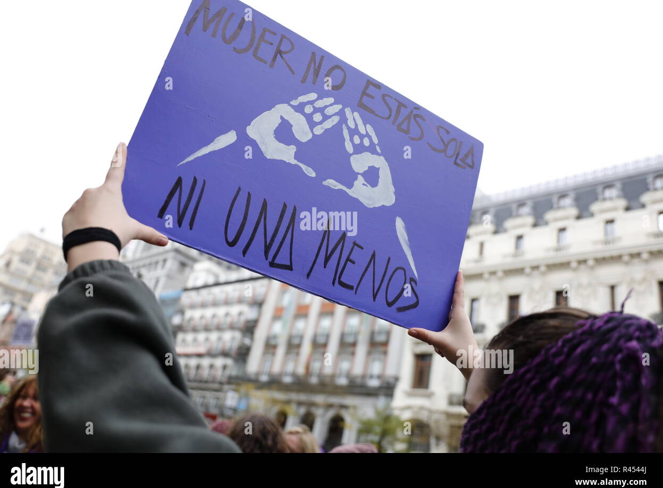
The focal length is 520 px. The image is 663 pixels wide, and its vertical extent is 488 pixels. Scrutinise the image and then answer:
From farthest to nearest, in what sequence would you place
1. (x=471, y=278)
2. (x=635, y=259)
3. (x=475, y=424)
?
1. (x=471, y=278)
2. (x=635, y=259)
3. (x=475, y=424)

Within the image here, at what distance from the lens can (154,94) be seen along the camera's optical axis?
1521mm

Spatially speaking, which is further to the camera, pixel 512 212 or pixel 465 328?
pixel 512 212

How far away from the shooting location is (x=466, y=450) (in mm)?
859

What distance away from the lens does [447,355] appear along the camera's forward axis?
1.62 meters

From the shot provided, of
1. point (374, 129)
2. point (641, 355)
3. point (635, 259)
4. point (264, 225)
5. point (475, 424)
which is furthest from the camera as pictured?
point (635, 259)

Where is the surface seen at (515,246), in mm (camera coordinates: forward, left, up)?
(23626, -8404, -109)

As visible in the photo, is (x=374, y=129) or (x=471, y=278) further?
(x=471, y=278)

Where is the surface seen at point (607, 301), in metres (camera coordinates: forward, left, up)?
(19.47, -10.36, -2.14)

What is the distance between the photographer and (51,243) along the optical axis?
79445 millimetres

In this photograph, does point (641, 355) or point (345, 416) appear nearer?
point (641, 355)

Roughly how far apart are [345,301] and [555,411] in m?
0.95

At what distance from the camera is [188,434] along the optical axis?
624 millimetres

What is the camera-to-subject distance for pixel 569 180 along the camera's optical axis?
23373mm

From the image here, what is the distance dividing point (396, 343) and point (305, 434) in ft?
76.6

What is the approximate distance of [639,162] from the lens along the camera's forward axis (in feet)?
70.7

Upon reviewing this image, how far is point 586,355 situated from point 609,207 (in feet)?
76.4

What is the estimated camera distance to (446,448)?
65.6ft

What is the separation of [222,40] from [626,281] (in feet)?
68.9

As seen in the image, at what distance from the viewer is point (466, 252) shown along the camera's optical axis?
82.0 feet

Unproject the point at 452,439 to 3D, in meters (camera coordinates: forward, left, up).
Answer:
(20.10, -4.70, -7.61)

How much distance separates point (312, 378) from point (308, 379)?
0.21m

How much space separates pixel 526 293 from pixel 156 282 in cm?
3595
